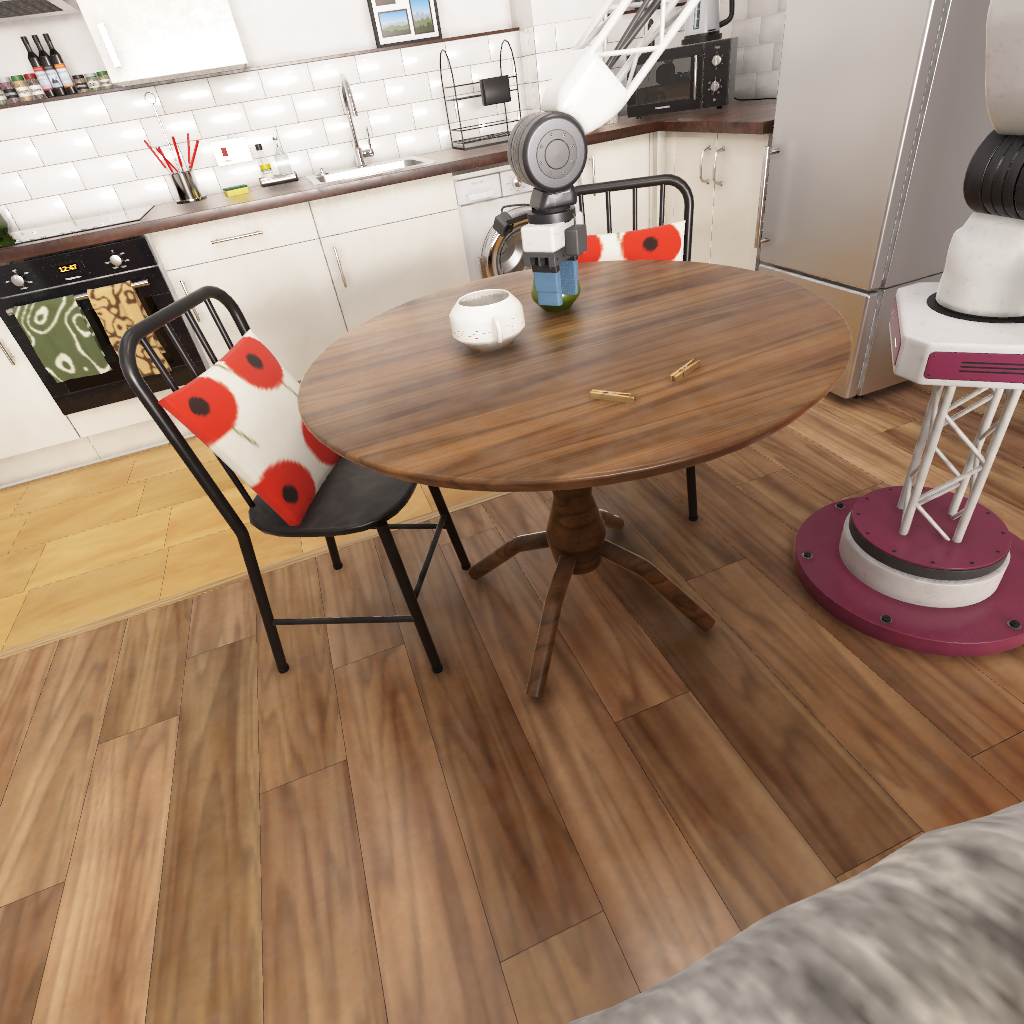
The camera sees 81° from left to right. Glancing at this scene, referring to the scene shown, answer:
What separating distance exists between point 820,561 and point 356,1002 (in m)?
1.386

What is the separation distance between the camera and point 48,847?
4.124 feet

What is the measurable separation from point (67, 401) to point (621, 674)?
251.0 cm

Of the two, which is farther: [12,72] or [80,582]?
[12,72]

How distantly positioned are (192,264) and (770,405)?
2.444 m

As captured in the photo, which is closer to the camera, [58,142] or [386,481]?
[386,481]

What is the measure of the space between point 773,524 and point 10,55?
11.157 ft

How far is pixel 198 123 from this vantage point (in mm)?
2615

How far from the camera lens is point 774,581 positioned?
1.585 meters

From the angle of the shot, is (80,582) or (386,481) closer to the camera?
(386,481)

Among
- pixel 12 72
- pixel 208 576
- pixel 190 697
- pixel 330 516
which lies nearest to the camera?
pixel 330 516

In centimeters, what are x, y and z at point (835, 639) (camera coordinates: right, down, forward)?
(76.7, 30.2, 141.1)

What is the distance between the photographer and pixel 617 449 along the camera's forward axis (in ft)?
2.633

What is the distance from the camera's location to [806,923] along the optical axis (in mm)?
255

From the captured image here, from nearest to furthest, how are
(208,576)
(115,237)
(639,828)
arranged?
1. (639,828)
2. (208,576)
3. (115,237)

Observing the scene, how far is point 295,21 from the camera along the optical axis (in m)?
2.622

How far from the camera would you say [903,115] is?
5.566 ft

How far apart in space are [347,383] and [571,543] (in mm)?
620

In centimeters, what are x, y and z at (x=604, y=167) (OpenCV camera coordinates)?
(43.3, -161.1, 278.4)

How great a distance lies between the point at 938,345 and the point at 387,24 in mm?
2861

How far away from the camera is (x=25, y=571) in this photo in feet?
6.893

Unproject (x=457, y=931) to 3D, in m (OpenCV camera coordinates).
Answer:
(-0.094, 0.727, 1.031)

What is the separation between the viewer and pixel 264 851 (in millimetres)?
1188
